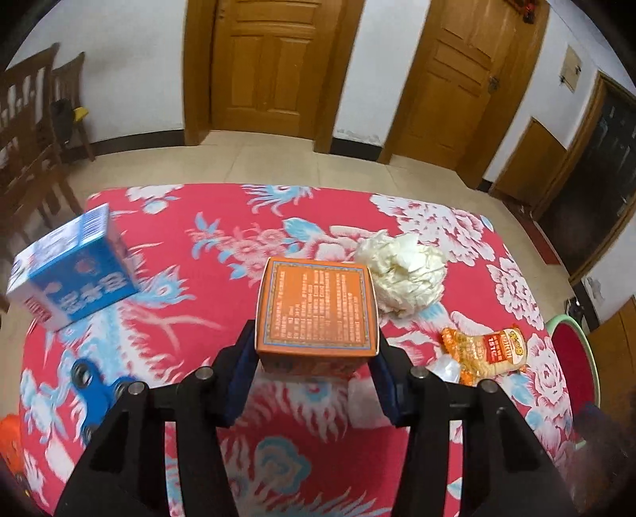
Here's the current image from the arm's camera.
the point at (x=384, y=265) ↔ the point at (x=204, y=326) distance (cm) = 12.7
3D dist the point at (x=260, y=301) to the point at (x=382, y=148) (cm) = 167.7
sensor-to-point at (x=204, y=326) distance (cm) = 15.1
distance camera to the point at (x=477, y=195) (cm) = 167.7
the point at (x=260, y=301) vs the point at (x=371, y=69) nearer = point at (x=260, y=301)
the point at (x=382, y=148) range from camera (cm) = 149.4
